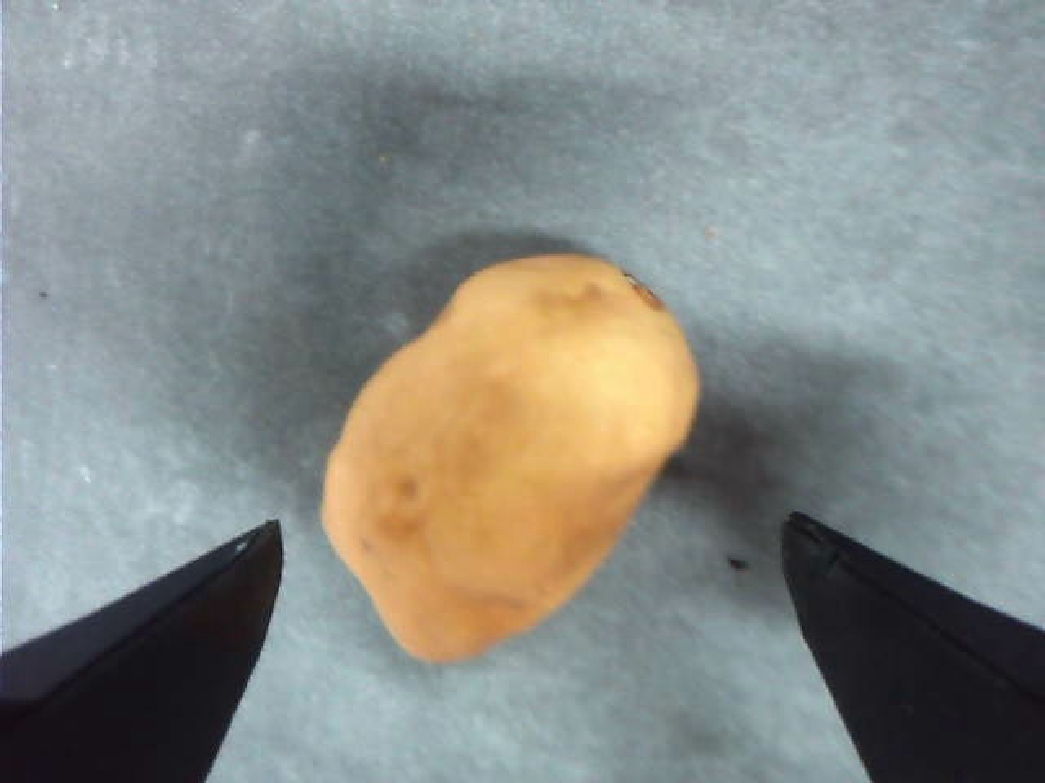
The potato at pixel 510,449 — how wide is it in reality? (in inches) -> 2.4 inches
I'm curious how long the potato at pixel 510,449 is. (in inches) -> 3.4 inches
